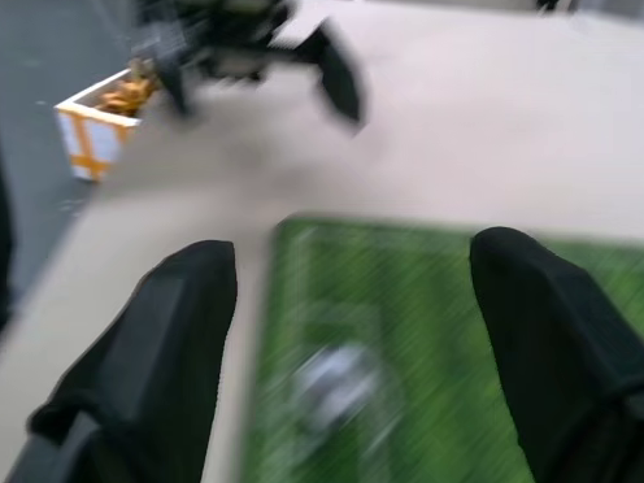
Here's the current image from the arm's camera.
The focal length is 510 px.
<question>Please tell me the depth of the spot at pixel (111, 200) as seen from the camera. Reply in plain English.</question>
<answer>Approximately 24.5 cm.</answer>
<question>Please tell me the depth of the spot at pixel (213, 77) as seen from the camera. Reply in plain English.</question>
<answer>Approximately 27.2 cm.</answer>
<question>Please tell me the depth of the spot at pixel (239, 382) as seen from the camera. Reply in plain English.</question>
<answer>Approximately 18.0 cm.</answer>
